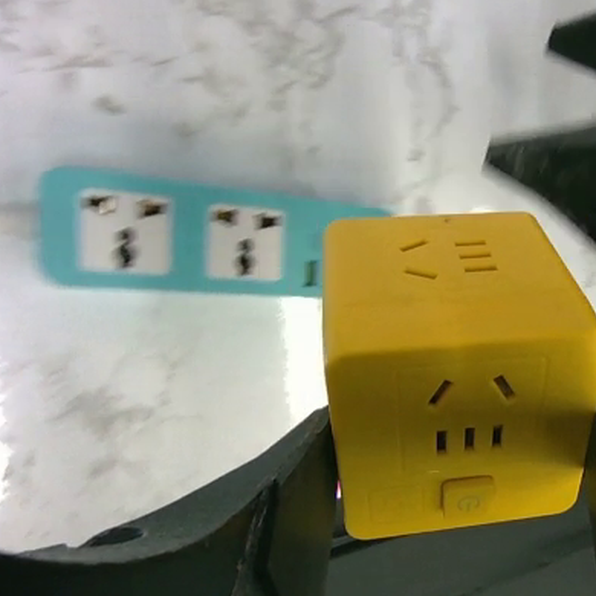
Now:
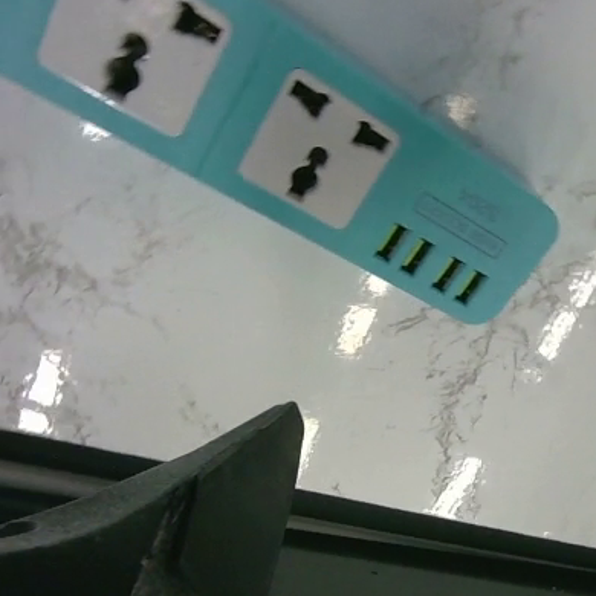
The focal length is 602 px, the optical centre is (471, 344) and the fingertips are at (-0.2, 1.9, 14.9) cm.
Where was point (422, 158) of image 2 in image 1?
[301, 217]
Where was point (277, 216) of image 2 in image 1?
[240, 290]
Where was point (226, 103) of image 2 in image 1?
[185, 241]
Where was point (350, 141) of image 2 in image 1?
[257, 228]
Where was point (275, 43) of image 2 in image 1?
[193, 197]
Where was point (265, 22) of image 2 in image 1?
[183, 189]
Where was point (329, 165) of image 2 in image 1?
[253, 246]
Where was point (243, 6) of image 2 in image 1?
[170, 187]
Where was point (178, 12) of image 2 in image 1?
[139, 208]
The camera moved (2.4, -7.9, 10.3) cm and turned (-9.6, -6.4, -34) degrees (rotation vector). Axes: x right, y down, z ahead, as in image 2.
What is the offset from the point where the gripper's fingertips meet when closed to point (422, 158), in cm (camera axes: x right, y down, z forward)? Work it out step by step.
Same point in image 1: (301, 217)
Lens distortion: small
With the camera's turn undone = (301, 217) rotated by (9.6, 6.4, 34) degrees = (493, 57)
Disparity in y = 57 − 158 = -101 px
Pixels from centre = 57 − 344 = -287 px
Depth = (focal length × move down − pixels from centre × move ahead) ÷ disparity = (602 × (-7.9) − (-287) × 10.3) ÷ (-101) = (-4755.8 − (-2956.1)) ÷ (-101) = -1799.7 ÷ (-101) = 17.8 cm
Right of the camera = (x − centre x) × depth ÷ focal length = (422 − 471) × 17.8 ÷ 602 = -1.4 cm
Down from the camera = (y − centre y) × depth ÷ focal length = (158 − 344) × 17.8 ÷ 602 = -5.5 cm
From the fingertips = (right, down, depth) − fingertips = (-1.4, -5.5, 17.8) − (-0.2, 1.9, 14.9) = (-1.2, -7.4, 2.9) cm
Is that point where the fingertips would close? no
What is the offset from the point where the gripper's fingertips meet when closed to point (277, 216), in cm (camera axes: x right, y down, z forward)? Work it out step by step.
Same point in image 1: (240, 290)
Lens distortion: small
With the camera's turn undone = (240, 290) rotated by (9.6, 6.4, 34) degrees = (401, 91)
Disparity in y = 91 − 216 = -125 px
Pixels from centre = 91 − 344 = -253 px
Depth = (focal length × move down − pixels from centre × move ahead) ÷ disparity = (602 × (-7.9) − (-253) × 10.3) ÷ (-125) = (-4755.8 − (-2605.9)) ÷ (-125) = -2149.9 ÷ (-125) = 17.2 cm
Right of the camera = (x − centre x) × depth ÷ focal length = (277 − 471) × 17.2 ÷ 602 = -5.5 cm
Down from the camera = (y − centre y) × depth ÷ focal length = (216 − 344) × 17.2 ÷ 602 = -3.7 cm
From the fingertips = (right, down, depth) − fingertips = (-5.5, -3.7, 17.2) − (-0.2, 1.9, 14.9) = (-5.3, -5.6, 2.3) cm
Is that point where the fingertips would close? no
